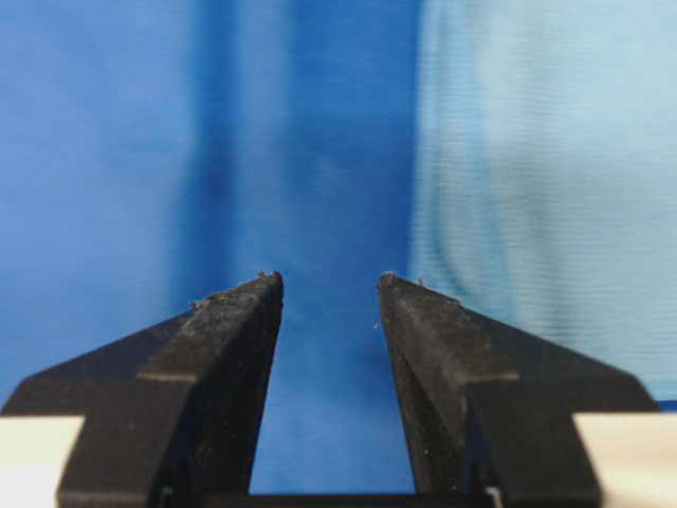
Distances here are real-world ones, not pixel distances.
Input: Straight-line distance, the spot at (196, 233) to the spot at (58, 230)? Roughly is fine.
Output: I get 0.05 m.
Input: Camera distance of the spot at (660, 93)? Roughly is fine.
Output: The camera is 0.22 m from the spot at (660, 93).
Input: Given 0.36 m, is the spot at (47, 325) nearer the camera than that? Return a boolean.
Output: True
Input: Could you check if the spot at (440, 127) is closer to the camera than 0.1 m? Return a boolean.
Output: False
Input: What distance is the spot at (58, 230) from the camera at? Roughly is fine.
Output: That's 0.24 m.
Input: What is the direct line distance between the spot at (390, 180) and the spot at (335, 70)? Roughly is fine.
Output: About 0.04 m apart.
